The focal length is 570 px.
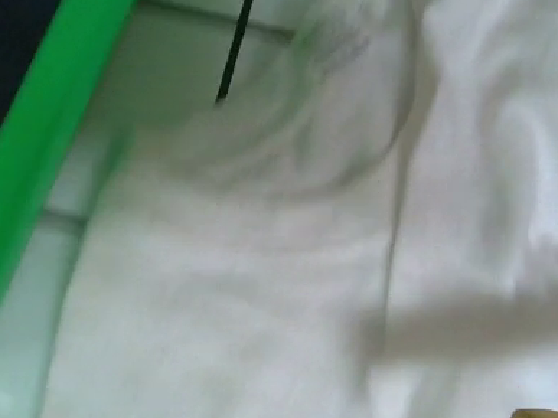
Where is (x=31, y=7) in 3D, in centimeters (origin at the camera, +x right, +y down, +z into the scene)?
(-8.3, -6.7, 18.7)

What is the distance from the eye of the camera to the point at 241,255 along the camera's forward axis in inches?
8.77

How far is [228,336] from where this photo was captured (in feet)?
0.71

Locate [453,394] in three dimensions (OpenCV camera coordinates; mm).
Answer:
(66, 70, 217)

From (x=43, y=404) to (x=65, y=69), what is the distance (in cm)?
13.4

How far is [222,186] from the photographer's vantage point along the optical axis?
228 millimetres

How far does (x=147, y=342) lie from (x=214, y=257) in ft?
0.14

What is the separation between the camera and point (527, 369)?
0.22 metres

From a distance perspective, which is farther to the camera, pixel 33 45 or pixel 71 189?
pixel 71 189

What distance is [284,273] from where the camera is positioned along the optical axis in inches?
8.77

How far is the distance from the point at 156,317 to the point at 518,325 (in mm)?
140

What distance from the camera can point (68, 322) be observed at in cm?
21.2

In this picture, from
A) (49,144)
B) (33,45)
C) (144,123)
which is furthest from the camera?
(144,123)

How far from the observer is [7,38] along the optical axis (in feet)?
0.60

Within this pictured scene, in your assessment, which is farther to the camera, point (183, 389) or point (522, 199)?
point (522, 199)

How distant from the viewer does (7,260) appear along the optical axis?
0.13 m

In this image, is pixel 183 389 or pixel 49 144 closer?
pixel 49 144

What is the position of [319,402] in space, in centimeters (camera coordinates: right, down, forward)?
(1.5, 7.3, 21.3)

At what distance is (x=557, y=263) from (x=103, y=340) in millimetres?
180

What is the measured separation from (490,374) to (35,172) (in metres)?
0.18

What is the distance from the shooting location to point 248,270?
0.728 feet

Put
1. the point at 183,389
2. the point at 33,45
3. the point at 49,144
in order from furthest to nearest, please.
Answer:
1. the point at 183,389
2. the point at 33,45
3. the point at 49,144

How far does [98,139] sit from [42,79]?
0.10 metres
